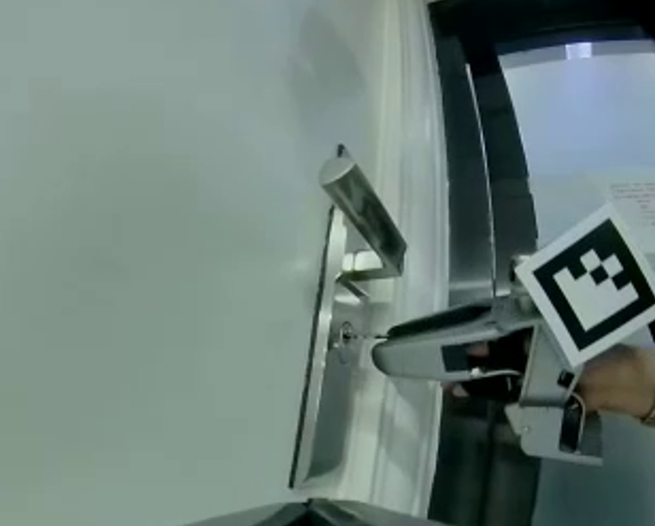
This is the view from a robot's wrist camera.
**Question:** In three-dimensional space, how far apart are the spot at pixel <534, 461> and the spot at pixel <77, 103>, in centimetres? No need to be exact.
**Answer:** About 79 centimetres.

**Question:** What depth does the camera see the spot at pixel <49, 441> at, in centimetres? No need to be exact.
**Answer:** About 9 centimetres.

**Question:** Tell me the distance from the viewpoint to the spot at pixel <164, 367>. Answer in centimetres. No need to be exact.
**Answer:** About 15 centimetres.

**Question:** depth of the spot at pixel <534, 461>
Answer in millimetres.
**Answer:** About 496 millimetres.

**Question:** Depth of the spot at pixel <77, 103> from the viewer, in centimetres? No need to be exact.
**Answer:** About 13 centimetres.

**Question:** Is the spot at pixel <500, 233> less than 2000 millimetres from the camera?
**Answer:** Yes.

